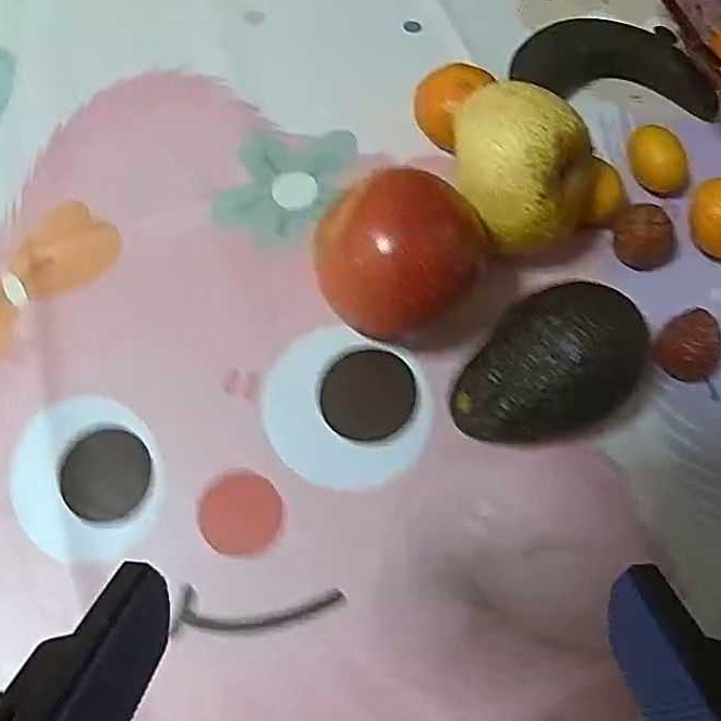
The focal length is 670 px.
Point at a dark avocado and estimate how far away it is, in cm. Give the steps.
Location: (548, 361)
Endpoints: (493, 328), (613, 414)
Apparent span = sqrt((613 - 493)^2 + (414 - 328)^2) = 148 px
True span ≈ 5.6 cm
Depth = focal length * true span / apparent span = 670 * 5.6 / 148 = 25.4 cm
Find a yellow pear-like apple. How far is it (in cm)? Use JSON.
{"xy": [519, 164], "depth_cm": 23.8}
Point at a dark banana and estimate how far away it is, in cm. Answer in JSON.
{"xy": [613, 61], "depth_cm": 32.8}
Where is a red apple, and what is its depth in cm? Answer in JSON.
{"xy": [398, 249], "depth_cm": 22.8}
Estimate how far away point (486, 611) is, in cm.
25.1
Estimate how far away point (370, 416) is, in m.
0.27
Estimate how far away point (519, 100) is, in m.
0.24
